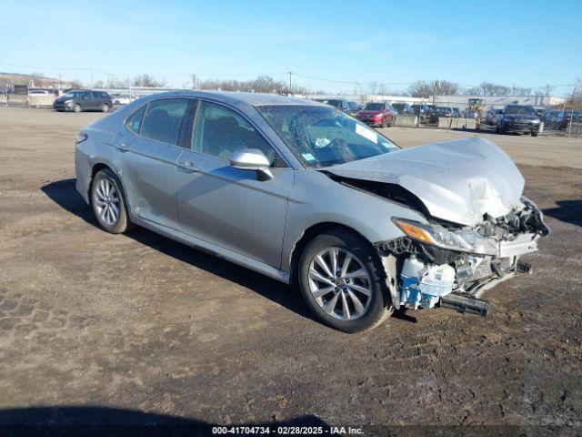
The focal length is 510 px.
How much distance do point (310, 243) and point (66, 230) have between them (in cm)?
364

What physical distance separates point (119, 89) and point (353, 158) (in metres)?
82.0

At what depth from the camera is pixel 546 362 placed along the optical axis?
3486 mm

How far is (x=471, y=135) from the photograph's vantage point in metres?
29.1

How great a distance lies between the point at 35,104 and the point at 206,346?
2100 inches

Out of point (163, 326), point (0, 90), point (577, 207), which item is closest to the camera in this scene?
point (163, 326)

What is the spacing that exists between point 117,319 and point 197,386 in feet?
3.79

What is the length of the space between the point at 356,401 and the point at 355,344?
0.69 metres

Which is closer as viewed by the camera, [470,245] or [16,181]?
[470,245]

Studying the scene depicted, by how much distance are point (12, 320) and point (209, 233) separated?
67.5 inches

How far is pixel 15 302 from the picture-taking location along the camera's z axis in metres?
4.15

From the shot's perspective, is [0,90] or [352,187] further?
[0,90]

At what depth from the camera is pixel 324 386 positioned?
316cm

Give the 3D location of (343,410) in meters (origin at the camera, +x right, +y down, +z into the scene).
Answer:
(0.30, 1.11, 2.94)

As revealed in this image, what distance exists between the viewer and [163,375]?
10.6 ft

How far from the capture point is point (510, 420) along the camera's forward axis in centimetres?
288

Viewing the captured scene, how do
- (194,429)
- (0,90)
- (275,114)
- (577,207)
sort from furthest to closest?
1. (0,90)
2. (577,207)
3. (275,114)
4. (194,429)

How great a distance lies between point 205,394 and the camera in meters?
3.05

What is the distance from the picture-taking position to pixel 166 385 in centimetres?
313

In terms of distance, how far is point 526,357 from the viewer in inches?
140

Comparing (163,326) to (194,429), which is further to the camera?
(163,326)

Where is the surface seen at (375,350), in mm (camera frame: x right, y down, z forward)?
(600, 937, 3607)

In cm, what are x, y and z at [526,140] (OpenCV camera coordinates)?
(1178, -389, 2533)
